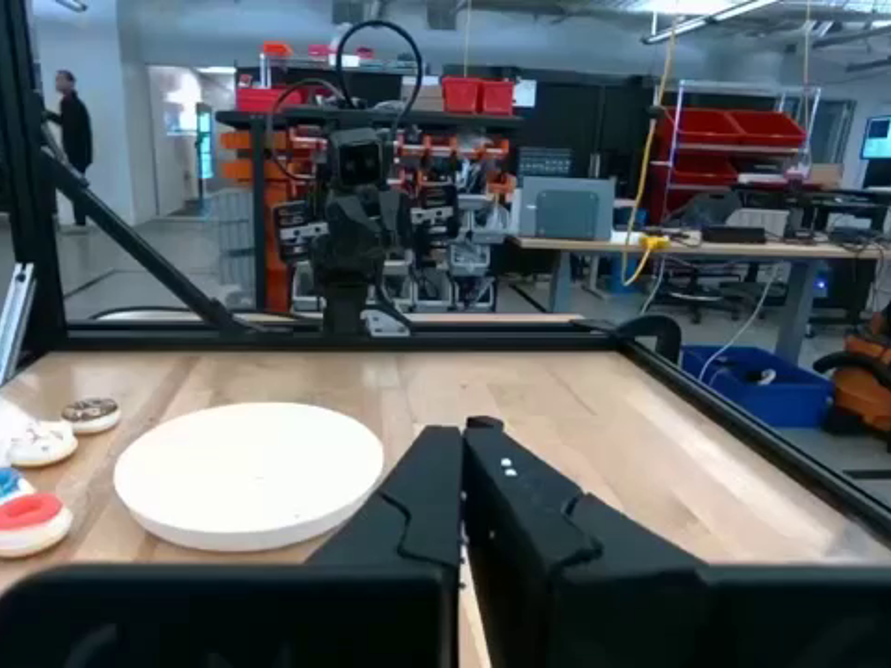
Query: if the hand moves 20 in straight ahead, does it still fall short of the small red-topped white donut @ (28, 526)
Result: nope
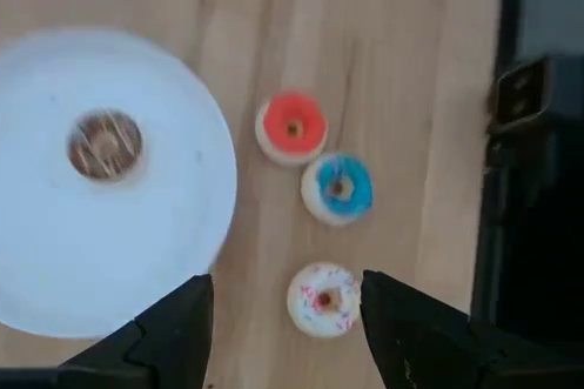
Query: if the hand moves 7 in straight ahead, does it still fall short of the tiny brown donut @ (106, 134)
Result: nope
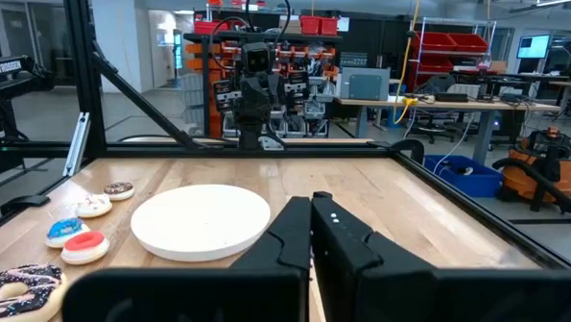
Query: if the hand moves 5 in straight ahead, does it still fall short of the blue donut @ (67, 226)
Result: yep
